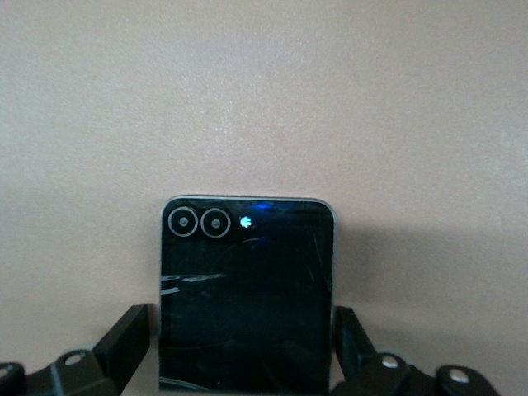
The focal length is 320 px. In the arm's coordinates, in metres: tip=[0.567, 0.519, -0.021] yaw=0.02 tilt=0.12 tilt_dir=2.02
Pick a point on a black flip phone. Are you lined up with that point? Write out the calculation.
Black flip phone: pixel (247, 294)
Going straight down, the gripper lands at: (245, 315)
Error right in the picture ≈ 0.004 m
Error up in the picture ≈ 0.020 m
Picture right, in the arm's axes = (cos(yaw), sin(yaw)) = (cos(0.02), sin(0.02)) = (1.000, 0.020)
Picture up, in the arm's axes = (-sin(yaw), cos(yaw)) = (-0.020, 1.000)
Move = error right · picture right + error up · picture up = 0.004 · (1.000, 0.020) + 0.020 · (-0.020, 1.000) = (0.004, 0.020) m
New position = tip + move = (0.567, 0.519) + (0.004, 0.020) = (0.571, 0.539) m
Length of the move = √(0.004² + 0.020²) = 0.02040 m
Lined up (within 0.02 m)? 0.02040 ≥ 0.02, so no
